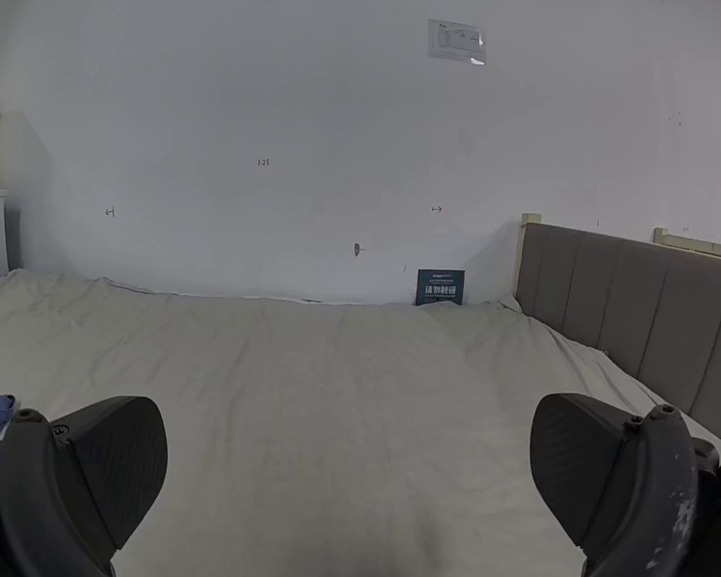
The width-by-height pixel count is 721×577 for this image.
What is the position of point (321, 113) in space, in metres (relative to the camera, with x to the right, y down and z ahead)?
(-0.133, -0.588, 1.039)

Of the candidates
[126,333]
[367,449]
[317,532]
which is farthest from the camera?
[126,333]

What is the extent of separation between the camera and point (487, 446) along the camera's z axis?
0.463m

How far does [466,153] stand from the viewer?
1101mm

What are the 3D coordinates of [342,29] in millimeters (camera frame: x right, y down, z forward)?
(-59, -898, 956)

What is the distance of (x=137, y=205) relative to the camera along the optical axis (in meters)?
1.079

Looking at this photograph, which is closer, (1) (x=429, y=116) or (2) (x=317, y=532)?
(2) (x=317, y=532)

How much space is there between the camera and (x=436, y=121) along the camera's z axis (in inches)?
42.00

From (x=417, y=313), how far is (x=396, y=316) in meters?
0.078

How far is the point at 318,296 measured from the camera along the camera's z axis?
3.937 ft

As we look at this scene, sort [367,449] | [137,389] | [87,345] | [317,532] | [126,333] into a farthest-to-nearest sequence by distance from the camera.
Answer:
[126,333] → [87,345] → [137,389] → [367,449] → [317,532]

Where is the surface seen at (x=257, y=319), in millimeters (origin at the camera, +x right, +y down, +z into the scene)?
(-285, 92, 920)

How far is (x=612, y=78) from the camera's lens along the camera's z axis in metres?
1.024

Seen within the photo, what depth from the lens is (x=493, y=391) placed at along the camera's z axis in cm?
60.4

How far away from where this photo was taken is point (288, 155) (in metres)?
1.070

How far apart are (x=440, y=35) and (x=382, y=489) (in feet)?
4.355

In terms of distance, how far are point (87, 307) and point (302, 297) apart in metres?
0.715

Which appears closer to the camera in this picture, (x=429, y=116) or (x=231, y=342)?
(x=231, y=342)

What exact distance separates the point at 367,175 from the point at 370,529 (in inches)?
39.90

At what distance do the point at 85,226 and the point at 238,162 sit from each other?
739 mm

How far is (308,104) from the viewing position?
40.42 inches

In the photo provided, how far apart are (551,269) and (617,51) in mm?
1154

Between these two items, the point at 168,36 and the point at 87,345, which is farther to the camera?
the point at 168,36
